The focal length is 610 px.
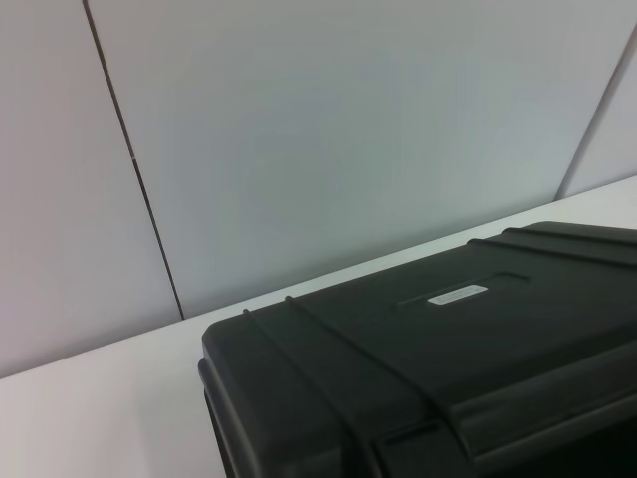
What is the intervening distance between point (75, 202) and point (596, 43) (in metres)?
0.392

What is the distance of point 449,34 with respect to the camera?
0.402 metres

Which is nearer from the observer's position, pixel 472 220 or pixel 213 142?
pixel 213 142

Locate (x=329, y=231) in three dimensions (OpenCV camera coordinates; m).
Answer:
(0.010, -0.012, 0.504)

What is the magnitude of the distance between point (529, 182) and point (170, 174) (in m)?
0.340

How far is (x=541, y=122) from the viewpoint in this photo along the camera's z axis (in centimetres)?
51.0

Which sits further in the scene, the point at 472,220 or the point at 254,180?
the point at 472,220

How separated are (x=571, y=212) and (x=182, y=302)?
370mm

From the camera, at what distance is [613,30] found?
0.466 meters

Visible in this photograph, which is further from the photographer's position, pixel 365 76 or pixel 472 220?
pixel 472 220

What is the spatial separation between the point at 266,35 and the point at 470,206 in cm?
28.5

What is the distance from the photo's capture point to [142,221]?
415 millimetres

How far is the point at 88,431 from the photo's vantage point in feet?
1.410

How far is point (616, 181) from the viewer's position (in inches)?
24.68

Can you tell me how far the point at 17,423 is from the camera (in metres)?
0.441

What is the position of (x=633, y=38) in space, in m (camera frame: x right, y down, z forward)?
(0.247, -0.163, 0.481)

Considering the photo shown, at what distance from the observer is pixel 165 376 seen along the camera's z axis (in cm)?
46.8

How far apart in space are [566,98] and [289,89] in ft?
0.819

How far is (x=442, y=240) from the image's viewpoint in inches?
22.36

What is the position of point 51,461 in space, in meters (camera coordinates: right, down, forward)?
(-0.177, 0.143, 0.408)

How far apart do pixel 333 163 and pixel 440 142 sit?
0.092 meters
